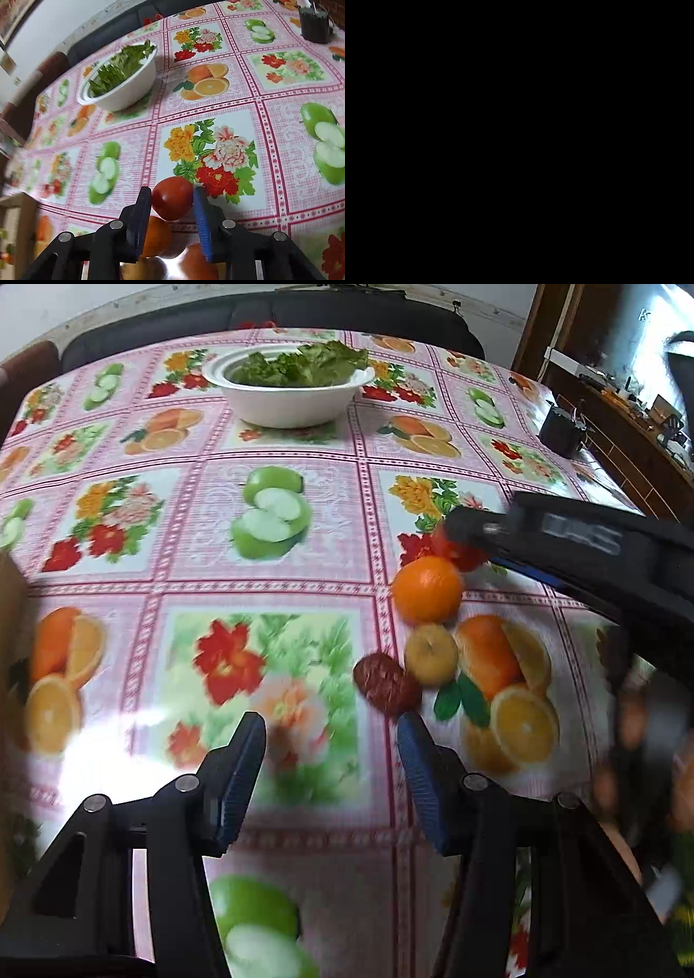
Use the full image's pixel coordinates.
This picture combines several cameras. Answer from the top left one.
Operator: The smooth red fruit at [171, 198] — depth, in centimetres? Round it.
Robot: 12cm
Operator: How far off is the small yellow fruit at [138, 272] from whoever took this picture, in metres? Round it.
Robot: 0.10m
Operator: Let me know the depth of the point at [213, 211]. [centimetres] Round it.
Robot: 9cm
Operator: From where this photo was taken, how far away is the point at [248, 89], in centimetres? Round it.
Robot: 18cm
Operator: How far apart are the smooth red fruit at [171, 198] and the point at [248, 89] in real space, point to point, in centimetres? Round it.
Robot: 15cm
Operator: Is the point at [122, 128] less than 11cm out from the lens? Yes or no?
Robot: No
